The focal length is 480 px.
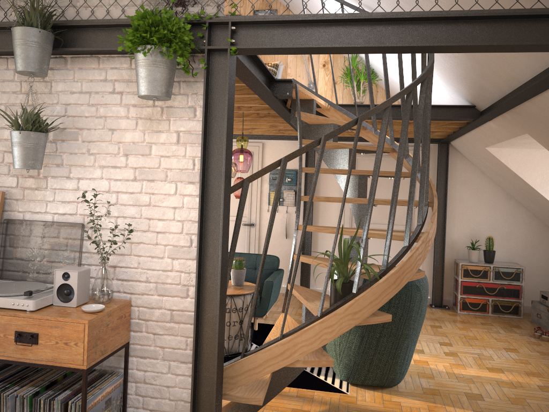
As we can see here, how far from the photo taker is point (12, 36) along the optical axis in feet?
9.19

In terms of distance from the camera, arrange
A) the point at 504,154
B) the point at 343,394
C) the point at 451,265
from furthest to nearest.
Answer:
the point at 451,265
the point at 504,154
the point at 343,394

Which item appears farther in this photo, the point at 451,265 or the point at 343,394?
the point at 451,265

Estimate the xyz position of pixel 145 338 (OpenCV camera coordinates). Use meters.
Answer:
(-0.73, 0.86, 2.68)

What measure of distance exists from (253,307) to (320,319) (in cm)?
39

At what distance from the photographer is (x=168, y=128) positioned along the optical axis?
8.75 ft

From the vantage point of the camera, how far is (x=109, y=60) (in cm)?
273

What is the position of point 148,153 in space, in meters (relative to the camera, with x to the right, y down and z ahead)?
(-0.71, -0.18, 2.68)

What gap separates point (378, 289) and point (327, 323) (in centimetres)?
37

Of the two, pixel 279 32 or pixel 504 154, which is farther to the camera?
pixel 504 154

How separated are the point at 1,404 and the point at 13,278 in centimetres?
72

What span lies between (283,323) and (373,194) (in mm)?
920

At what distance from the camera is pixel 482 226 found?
682 cm

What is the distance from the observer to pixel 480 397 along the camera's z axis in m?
3.84

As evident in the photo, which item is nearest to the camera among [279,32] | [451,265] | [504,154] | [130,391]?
[279,32]

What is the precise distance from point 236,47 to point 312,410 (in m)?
2.62

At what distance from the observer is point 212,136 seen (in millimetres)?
2576

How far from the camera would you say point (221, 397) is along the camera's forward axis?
8.55 feet

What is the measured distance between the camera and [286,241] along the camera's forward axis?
733cm

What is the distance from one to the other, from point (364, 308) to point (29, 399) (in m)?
1.80

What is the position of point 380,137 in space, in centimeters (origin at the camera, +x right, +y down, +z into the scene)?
(65, -30, 290)

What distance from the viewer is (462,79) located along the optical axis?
4271mm

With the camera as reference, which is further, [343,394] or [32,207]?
[343,394]
